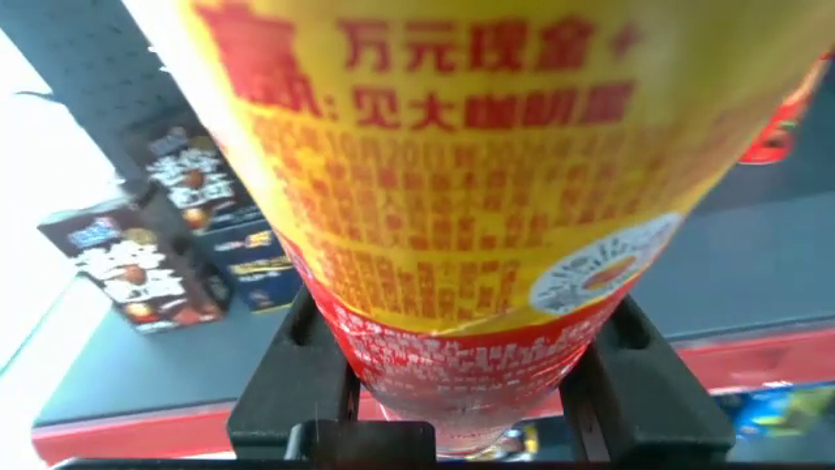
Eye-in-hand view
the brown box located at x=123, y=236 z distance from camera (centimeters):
34.6
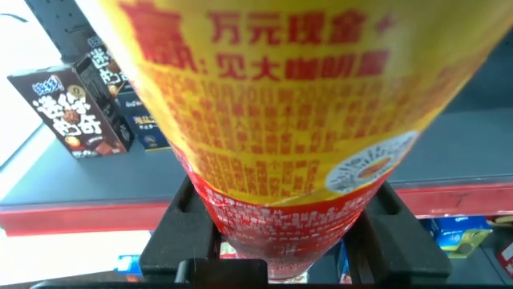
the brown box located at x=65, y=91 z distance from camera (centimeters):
33.6
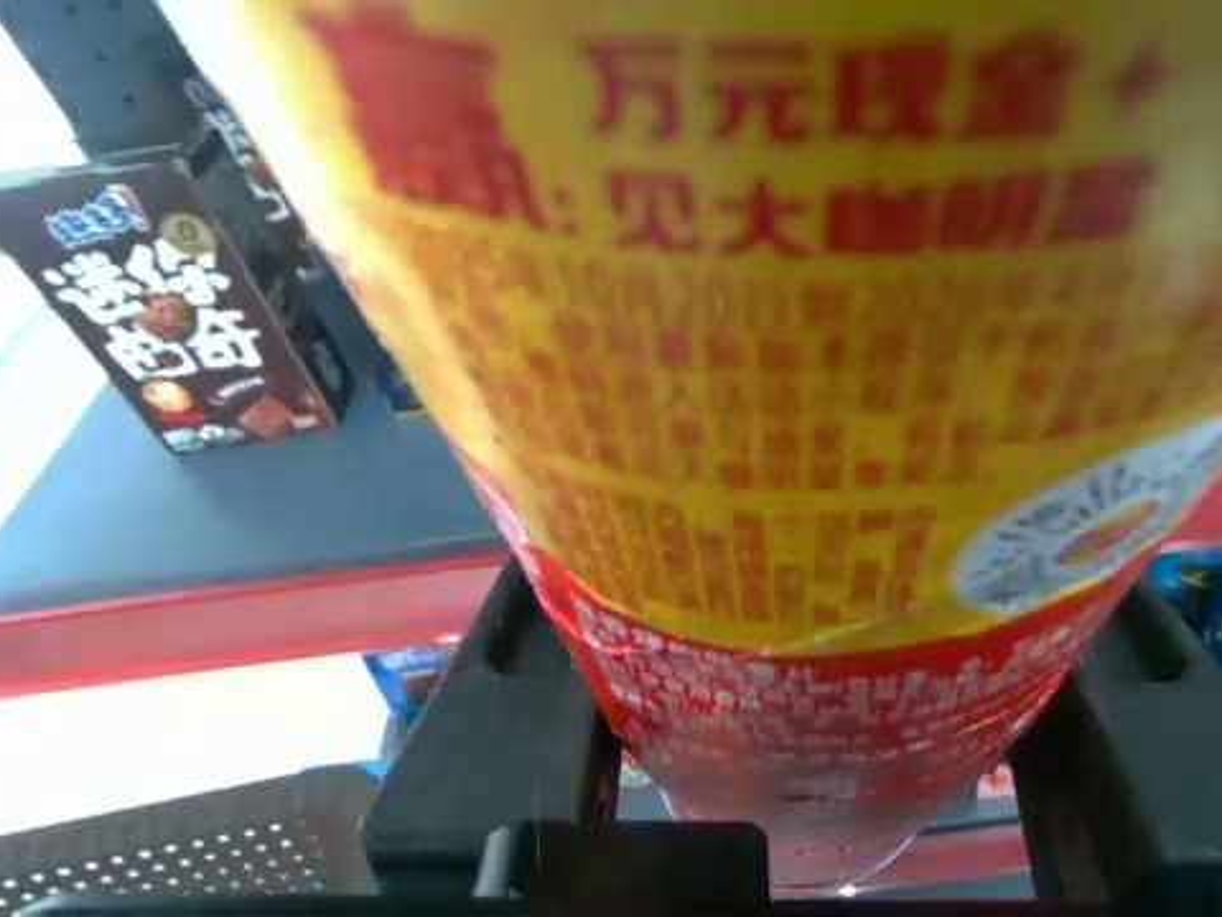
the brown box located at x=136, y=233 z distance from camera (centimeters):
34.6
